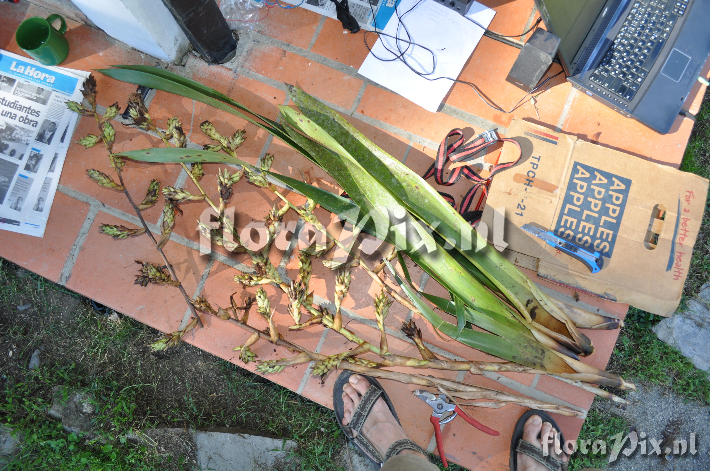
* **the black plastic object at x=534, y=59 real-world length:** 127 millimetres.
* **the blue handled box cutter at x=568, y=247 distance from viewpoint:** 953 millimetres.
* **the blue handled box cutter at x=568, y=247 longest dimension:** 172 millimetres.
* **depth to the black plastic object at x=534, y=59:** 993 millimetres.
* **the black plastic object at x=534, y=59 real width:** 64 millimetres.
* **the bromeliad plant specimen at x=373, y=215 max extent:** 1022 millimetres.
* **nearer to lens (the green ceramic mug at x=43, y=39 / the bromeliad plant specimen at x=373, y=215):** The bromeliad plant specimen.
